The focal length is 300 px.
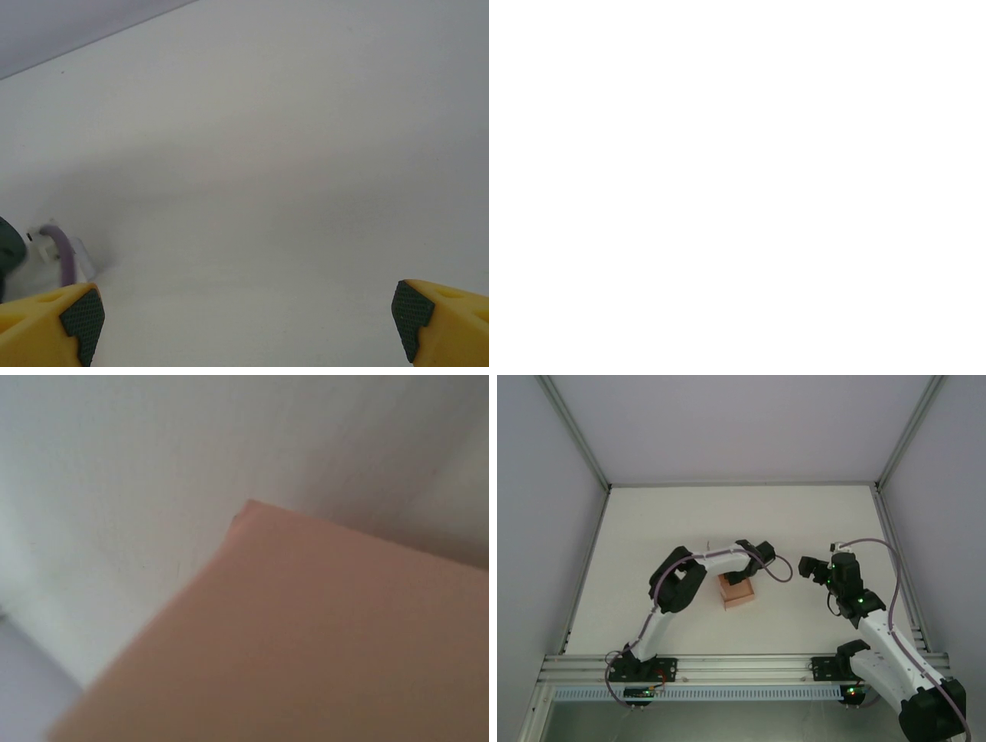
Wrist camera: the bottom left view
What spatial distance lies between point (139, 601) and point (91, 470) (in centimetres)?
6.5

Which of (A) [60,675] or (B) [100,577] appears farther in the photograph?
(A) [60,675]

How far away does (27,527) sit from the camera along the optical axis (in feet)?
0.581

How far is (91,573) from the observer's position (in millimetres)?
159

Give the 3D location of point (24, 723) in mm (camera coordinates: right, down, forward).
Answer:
(-369, 276, 496)

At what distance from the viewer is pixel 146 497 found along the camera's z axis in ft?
0.299

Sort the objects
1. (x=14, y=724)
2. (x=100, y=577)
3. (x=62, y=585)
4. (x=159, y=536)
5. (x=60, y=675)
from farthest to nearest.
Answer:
(x=60, y=675) → (x=14, y=724) → (x=62, y=585) → (x=100, y=577) → (x=159, y=536)

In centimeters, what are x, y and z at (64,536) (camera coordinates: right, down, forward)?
(-9.1, -1.1, 15.1)

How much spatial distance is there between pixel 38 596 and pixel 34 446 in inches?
8.93

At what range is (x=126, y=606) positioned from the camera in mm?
157

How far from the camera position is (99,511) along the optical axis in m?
0.114

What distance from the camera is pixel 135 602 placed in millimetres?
146

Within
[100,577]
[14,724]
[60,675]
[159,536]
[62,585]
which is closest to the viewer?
[159,536]

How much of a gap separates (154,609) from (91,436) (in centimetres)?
7.7

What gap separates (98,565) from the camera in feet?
0.482

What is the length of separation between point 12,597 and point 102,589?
33.7 centimetres

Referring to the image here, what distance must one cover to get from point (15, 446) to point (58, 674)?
22.14 inches

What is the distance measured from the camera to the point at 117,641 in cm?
21.5

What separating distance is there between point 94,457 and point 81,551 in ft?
0.226

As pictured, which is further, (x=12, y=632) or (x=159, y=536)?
(x=12, y=632)

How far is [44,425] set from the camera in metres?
0.102

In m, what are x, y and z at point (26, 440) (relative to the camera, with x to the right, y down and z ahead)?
(-0.085, -0.046, 0.115)

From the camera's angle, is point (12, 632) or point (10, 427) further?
point (12, 632)
